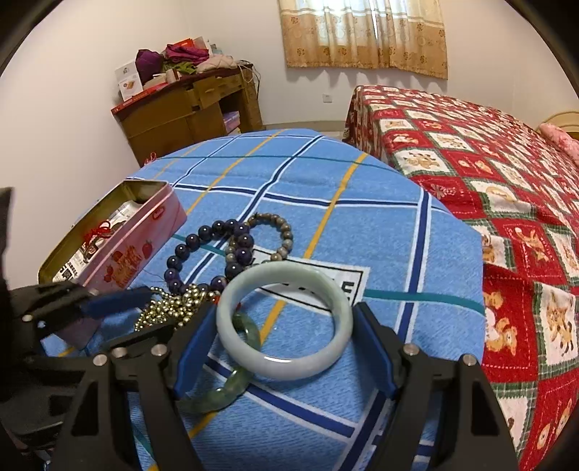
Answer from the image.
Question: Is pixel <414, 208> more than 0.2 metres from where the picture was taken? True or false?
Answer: false

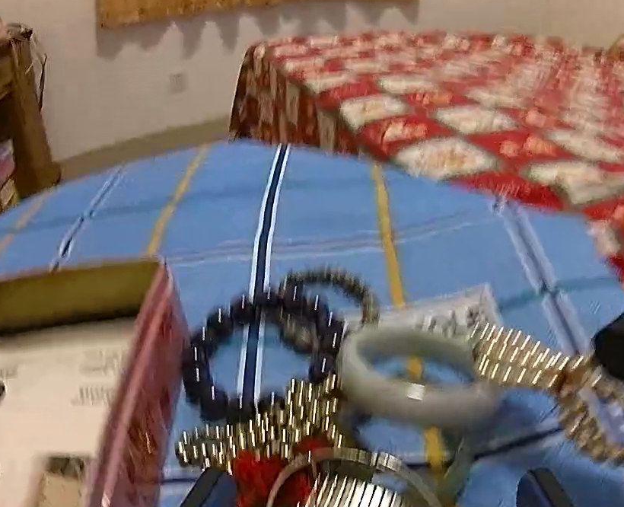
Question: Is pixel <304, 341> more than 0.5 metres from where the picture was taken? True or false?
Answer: false

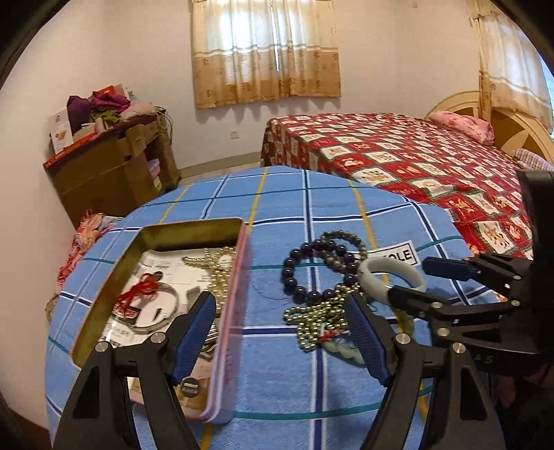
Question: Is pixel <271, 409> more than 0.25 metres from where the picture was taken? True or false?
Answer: false

